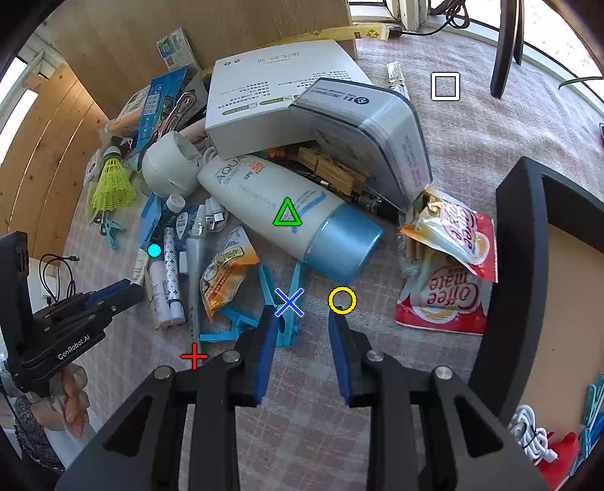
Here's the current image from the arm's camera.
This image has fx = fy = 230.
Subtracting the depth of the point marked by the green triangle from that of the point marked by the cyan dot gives 49 mm.
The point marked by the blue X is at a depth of 134 mm.
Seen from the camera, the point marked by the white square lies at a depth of 147 mm.
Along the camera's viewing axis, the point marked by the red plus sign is 151 mm out.
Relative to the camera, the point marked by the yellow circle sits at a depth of 136 mm.
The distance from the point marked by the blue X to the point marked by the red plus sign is 92 mm.
